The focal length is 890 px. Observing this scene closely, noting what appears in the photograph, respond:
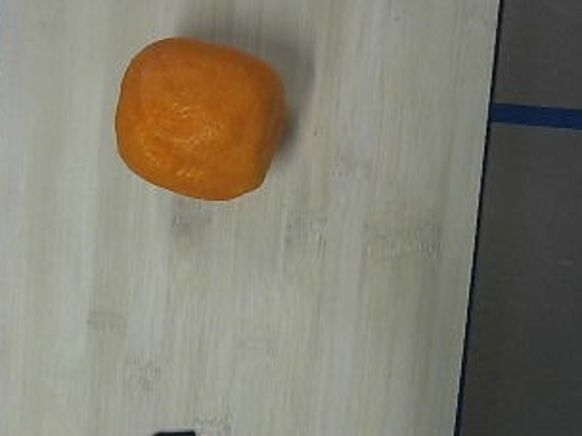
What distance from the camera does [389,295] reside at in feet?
1.47

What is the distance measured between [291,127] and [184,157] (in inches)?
3.08

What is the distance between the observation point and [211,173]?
1.250 ft

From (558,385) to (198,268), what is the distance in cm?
19.5

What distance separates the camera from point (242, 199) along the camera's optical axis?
0.45m

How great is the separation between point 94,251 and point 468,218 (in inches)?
7.41

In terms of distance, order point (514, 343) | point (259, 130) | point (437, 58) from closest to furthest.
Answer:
1. point (259, 130)
2. point (437, 58)
3. point (514, 343)

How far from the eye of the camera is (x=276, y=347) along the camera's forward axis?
45.8 centimetres

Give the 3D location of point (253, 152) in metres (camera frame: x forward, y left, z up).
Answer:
(0.381, 0.016, 0.028)

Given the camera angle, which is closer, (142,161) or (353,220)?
(142,161)

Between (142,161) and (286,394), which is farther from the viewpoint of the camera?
(286,394)

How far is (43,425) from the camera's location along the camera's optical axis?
479 mm

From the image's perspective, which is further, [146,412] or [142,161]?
[146,412]

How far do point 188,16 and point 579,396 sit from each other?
0.28 metres

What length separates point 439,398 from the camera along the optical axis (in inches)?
17.88

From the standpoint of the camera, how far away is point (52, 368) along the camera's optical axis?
0.47m

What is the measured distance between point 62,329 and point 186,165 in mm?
140

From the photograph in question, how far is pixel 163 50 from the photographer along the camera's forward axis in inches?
15.19

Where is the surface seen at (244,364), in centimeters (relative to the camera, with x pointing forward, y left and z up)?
(46.1, 2.3, -7.4)

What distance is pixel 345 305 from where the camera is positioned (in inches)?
17.74

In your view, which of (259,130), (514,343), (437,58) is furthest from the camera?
(514,343)

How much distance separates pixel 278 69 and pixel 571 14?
14.7 cm

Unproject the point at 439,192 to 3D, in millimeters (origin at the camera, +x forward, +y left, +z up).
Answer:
(437, -74, 13)
